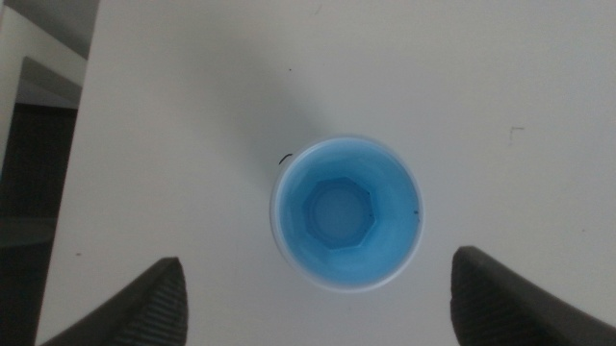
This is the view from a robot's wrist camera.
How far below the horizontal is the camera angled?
80 deg
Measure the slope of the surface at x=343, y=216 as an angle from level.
1 deg
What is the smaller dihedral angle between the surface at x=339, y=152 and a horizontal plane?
86 deg
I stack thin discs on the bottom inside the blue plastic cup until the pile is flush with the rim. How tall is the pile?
3.1 inches
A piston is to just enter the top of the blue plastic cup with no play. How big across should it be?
2.6 inches
